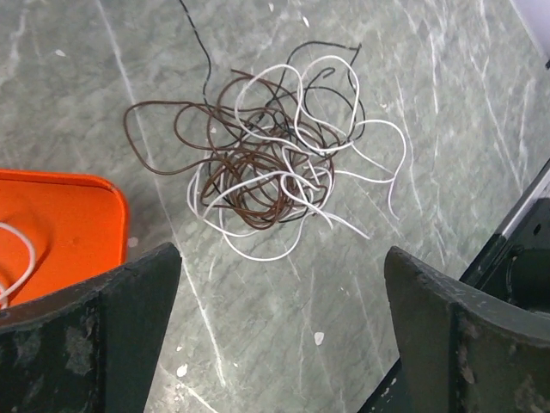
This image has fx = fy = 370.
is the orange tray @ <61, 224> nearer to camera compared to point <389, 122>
yep
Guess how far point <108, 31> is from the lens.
259 millimeters, roughly.
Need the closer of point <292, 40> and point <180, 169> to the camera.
Point <180, 169> is nearer the lens.
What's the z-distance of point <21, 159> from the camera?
Maybe 235 millimeters.
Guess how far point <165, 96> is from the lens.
It's 269 millimeters away.
